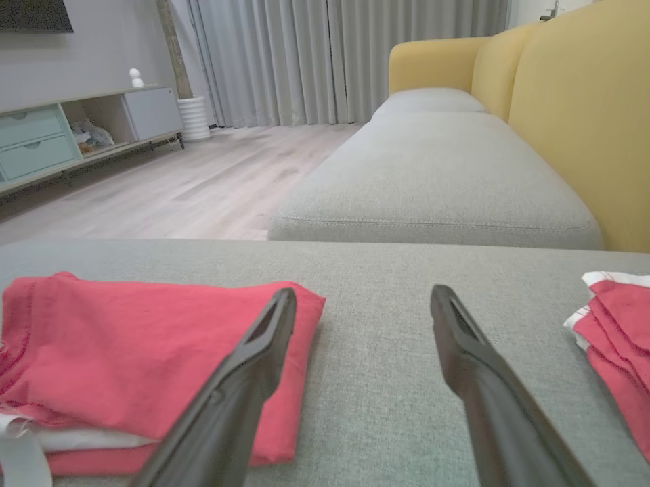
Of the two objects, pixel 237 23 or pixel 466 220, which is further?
pixel 237 23

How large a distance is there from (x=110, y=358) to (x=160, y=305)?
39mm

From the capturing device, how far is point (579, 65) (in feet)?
2.324

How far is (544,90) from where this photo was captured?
92.4 cm

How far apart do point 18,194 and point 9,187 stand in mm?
552

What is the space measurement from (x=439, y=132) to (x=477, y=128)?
15.9 centimetres

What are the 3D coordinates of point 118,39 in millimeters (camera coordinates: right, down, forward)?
(-1577, -1565, 2778)

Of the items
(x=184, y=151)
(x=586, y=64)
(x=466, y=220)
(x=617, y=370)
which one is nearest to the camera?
(x=617, y=370)

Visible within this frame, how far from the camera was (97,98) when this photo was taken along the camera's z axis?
245.4 cm

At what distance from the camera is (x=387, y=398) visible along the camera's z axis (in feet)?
0.596

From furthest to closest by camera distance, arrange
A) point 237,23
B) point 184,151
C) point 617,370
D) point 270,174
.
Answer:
1. point 237,23
2. point 184,151
3. point 270,174
4. point 617,370

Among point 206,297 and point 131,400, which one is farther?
point 206,297

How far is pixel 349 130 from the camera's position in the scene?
3.165m

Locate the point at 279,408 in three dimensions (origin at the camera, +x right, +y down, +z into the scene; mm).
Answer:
(-23, 83, 164)

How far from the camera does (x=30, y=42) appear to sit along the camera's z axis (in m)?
2.168

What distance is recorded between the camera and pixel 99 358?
197mm

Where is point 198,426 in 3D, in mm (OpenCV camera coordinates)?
(-24, 35, 62)

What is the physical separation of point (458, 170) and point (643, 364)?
1.701ft

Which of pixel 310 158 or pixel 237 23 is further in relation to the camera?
pixel 237 23

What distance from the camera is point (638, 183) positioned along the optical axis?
45.4 cm

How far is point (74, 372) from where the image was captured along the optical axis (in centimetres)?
19.2

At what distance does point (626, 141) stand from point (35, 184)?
2941mm

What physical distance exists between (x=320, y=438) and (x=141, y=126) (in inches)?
113.10
